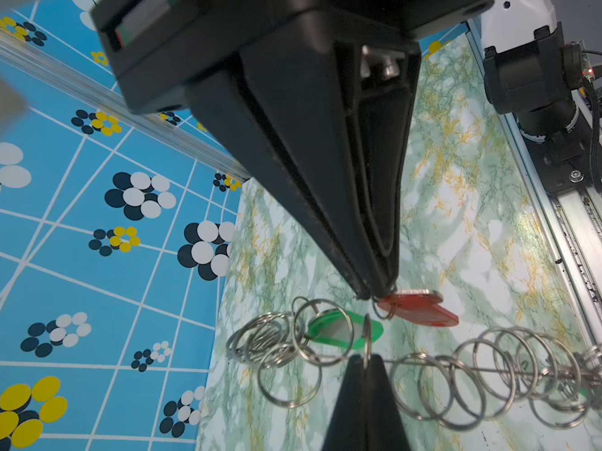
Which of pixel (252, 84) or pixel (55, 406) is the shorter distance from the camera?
Between pixel (252, 84) and pixel (55, 406), the one closer to the camera is pixel (252, 84).

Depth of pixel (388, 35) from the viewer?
The depth of pixel (388, 35) is 7.7 cm.

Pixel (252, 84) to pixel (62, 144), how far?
The vector from pixel (252, 84) to pixel (62, 144) has a length of 81.4 cm.

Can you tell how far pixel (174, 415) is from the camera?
The z-distance from the camera to pixel (174, 415) is 72.6 cm.

